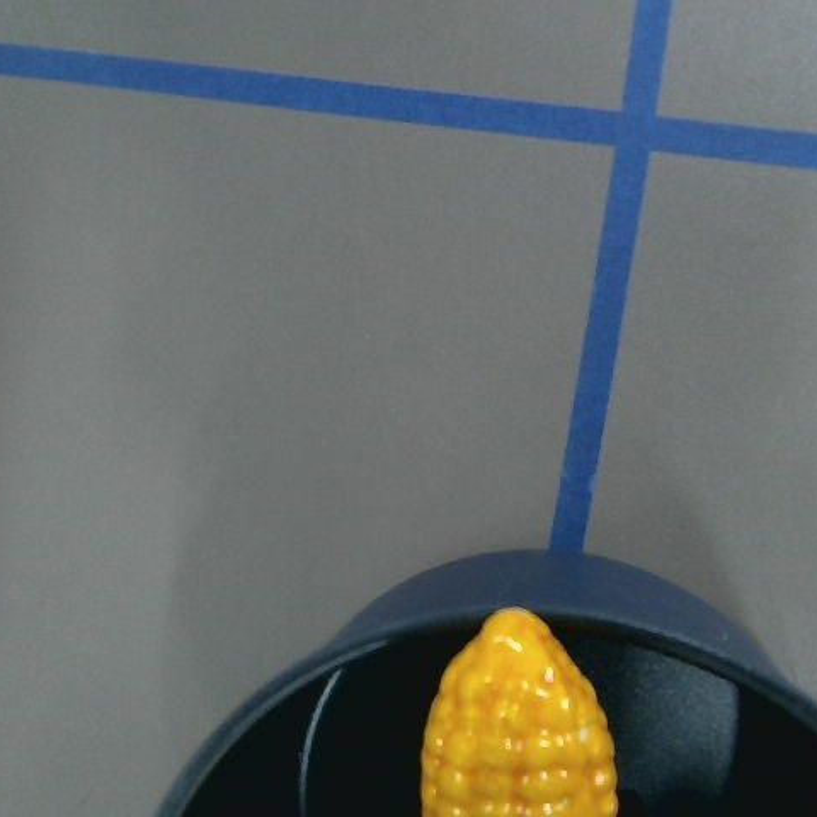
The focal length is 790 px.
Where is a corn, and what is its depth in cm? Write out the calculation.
Location: (518, 744)
Edges: (429, 712), (603, 712)
Size in pixels = 603 - 429 = 174 px
Real size ≈ 3.3 cm
Distance from the camera = focal length × real size / size in pixels = 790 × 3.3 / 174 = 15.0 cm
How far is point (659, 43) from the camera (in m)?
0.220
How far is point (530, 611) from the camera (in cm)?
16.1
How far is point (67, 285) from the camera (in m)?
0.249
